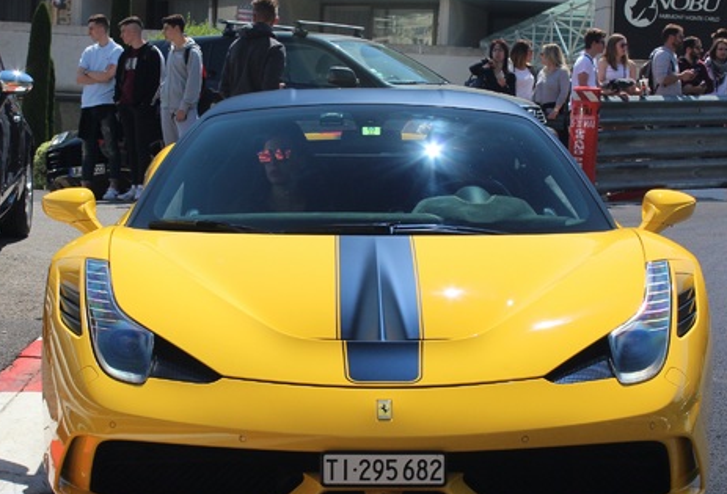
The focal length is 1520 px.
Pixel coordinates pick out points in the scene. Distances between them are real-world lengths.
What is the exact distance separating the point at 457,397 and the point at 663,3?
16.9 metres

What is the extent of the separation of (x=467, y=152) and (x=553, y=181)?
0.34 m

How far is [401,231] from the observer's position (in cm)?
503

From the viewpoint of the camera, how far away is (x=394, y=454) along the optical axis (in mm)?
3932

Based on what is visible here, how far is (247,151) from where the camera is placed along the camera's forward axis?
5638 millimetres

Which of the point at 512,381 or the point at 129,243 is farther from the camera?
the point at 129,243

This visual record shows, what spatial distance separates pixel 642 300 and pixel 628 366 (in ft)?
1.06

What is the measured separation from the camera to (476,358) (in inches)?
164

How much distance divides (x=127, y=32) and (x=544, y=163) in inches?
390

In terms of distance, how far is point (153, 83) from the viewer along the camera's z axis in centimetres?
1505

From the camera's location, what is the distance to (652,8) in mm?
20102

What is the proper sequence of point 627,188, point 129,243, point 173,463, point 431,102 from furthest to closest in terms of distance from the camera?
point 627,188 > point 431,102 > point 129,243 > point 173,463

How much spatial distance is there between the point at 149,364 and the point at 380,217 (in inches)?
52.4

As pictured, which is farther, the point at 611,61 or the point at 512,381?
the point at 611,61

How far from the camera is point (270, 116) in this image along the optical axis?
5.89 metres

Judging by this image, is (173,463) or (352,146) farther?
(352,146)

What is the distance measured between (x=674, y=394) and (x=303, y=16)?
140ft

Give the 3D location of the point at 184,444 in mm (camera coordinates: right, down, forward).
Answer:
(-474, 524, 4002)

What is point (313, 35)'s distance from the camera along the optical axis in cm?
1521

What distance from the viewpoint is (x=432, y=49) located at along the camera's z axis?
142ft

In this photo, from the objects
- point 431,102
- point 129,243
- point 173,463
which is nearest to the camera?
point 173,463

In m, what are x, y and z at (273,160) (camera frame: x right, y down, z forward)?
(-0.33, -0.32, 5.55)

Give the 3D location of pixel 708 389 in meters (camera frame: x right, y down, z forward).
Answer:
(1.02, 0.42, 4.46)
